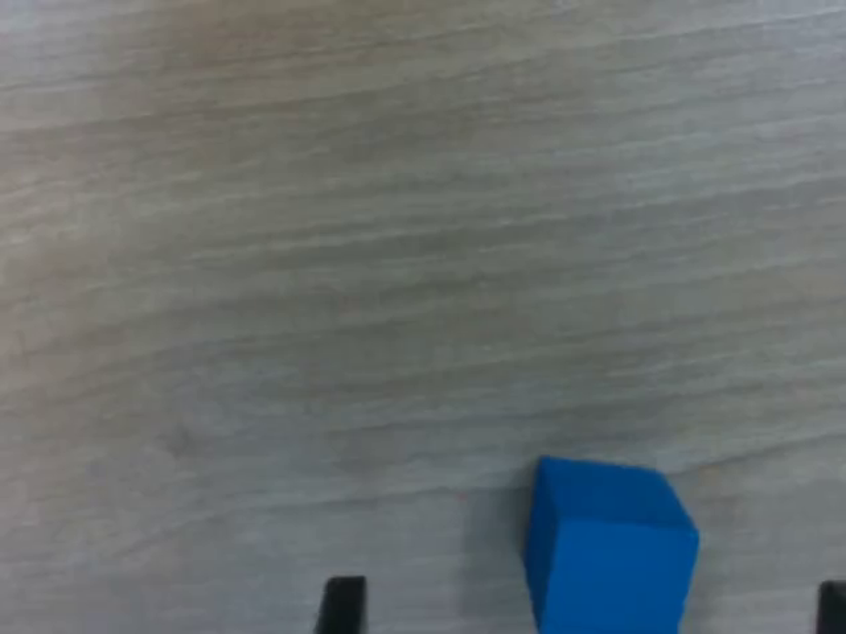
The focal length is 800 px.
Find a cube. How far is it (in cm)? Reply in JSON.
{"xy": [612, 544], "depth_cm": 14.4}
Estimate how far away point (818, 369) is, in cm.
16.4
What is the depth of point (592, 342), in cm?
16.2
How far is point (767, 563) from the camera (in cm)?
17.6
